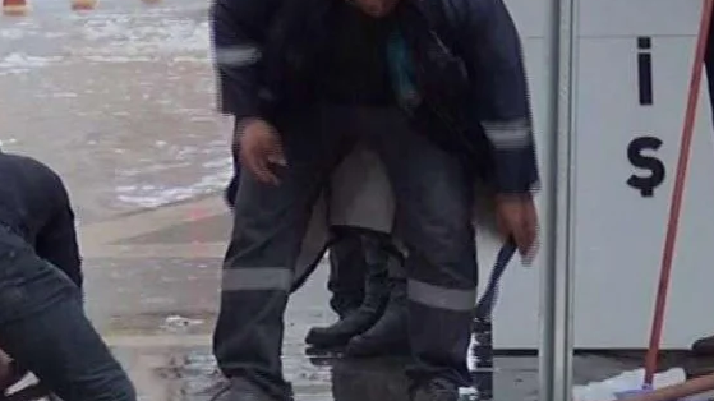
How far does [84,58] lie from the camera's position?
116 ft

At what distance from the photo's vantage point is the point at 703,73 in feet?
50.1

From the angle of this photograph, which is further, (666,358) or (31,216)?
(666,358)

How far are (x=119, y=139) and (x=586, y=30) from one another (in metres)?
12.1

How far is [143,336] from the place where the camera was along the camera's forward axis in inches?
666

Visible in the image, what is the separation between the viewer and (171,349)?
16.5 meters

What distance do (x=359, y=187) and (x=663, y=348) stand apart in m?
1.87

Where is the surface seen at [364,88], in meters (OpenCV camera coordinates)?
(0.02, -0.28, 13.70)

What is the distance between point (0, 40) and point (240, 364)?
2424cm

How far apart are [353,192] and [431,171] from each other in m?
0.49

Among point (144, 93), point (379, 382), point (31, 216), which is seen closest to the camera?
point (31, 216)

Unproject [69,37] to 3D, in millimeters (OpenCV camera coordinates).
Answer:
(-2024, -1147, 38405)

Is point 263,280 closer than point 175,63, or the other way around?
point 263,280

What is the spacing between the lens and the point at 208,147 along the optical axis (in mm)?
26878

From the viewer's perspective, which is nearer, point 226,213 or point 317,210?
point 317,210

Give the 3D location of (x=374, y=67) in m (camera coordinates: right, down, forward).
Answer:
(0.04, -0.33, 13.62)

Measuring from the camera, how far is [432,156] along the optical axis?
1370 cm

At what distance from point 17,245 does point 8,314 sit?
17 cm

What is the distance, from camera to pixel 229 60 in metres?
13.6

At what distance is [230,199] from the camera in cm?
1599

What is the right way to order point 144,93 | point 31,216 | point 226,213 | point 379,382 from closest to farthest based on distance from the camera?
1. point 31,216
2. point 379,382
3. point 226,213
4. point 144,93

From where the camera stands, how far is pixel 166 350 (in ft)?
54.0

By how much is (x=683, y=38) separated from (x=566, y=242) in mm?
1999
